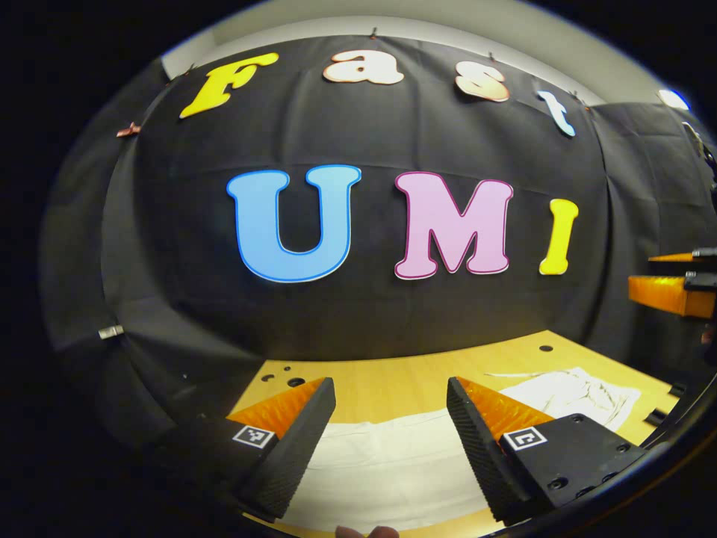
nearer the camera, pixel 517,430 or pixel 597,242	Pixel 517,430.
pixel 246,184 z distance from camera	526 millimetres.
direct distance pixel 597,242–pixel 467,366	772 millimetres.
